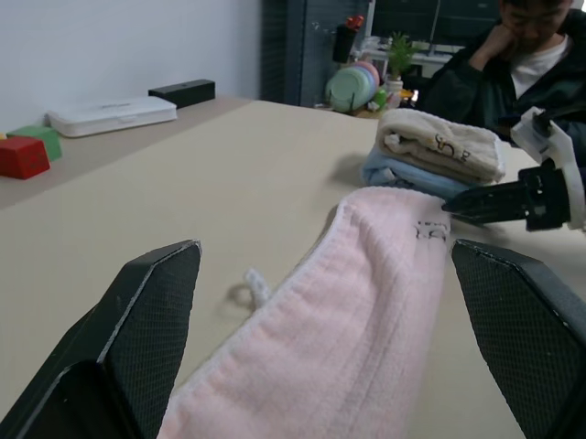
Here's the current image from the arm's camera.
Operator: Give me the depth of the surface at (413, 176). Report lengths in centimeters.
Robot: The depth is 44.3 centimeters.
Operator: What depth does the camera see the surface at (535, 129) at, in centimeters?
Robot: Roughly 32.5 centimeters from the viewpoint.
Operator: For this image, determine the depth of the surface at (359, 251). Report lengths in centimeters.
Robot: Around 32.8 centimeters.
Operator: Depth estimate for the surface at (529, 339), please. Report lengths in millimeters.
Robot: The camera is 69 millimeters from the surface at (529, 339).
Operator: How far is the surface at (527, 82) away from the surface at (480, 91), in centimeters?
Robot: About 12.9 centimeters.
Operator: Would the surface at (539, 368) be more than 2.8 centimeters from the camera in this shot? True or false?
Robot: True.
